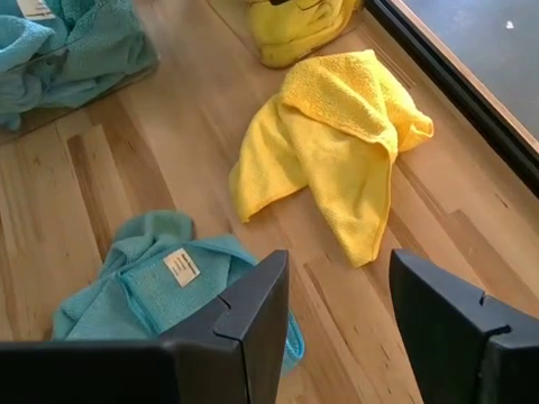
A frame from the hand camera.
The distance from the camera to the loose yellow microfiber towel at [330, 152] is 14 inches.
